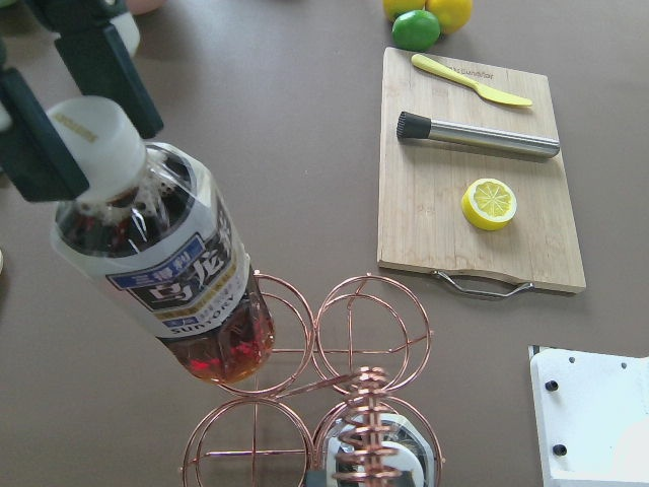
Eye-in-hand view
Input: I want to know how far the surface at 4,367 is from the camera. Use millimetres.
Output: That's 421 mm.
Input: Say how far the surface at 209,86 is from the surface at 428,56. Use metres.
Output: Around 0.305 m.
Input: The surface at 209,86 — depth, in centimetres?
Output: Somewhere near 59.4 cm.
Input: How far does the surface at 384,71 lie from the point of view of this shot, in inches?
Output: 25.0 in from the camera.
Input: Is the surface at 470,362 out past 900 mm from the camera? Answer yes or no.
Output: no
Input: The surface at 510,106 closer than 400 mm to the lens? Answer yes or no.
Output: no
